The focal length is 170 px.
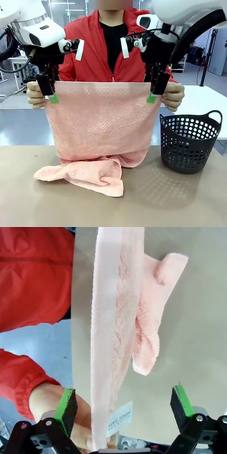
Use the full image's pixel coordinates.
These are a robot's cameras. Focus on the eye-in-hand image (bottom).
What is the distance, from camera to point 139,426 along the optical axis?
2.032ft

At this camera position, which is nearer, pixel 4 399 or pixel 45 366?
pixel 45 366

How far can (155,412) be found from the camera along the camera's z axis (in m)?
0.580

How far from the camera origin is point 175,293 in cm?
46.6

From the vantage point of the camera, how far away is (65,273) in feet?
1.773

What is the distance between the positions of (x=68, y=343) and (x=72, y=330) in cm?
117.8

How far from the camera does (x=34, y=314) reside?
1.663ft

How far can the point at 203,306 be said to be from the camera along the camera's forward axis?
0.445 metres

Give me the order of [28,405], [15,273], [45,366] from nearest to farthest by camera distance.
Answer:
[28,405]
[15,273]
[45,366]

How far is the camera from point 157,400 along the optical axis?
1.851ft

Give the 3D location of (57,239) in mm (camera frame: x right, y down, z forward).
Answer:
(-186, -325, 469)

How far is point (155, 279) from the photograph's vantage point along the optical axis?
0.427 metres

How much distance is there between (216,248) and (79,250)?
17.69 inches

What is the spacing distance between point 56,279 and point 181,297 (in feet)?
1.282

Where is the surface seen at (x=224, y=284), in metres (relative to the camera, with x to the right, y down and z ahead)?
(0.318, -0.165, 0.405)

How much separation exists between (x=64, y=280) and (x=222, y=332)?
21.00 inches

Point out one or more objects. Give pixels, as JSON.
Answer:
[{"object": "white label", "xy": [119, 421]}, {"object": "towel", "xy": [111, 321]}]

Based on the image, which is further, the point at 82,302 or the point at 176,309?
the point at 82,302
